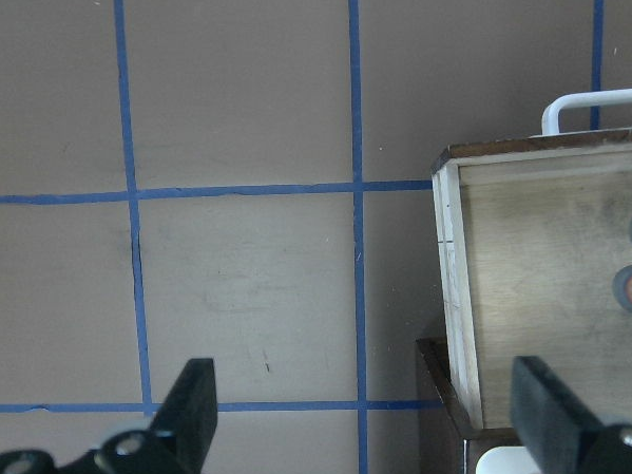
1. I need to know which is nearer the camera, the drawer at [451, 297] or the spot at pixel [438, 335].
The drawer at [451, 297].
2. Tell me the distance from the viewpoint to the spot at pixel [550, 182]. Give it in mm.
396 mm.
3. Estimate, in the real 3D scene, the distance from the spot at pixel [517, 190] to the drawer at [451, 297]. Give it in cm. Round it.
11 cm.
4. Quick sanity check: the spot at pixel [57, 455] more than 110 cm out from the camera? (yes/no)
No.
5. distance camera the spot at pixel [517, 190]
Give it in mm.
398 mm.
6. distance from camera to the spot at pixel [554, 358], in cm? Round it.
39 cm.
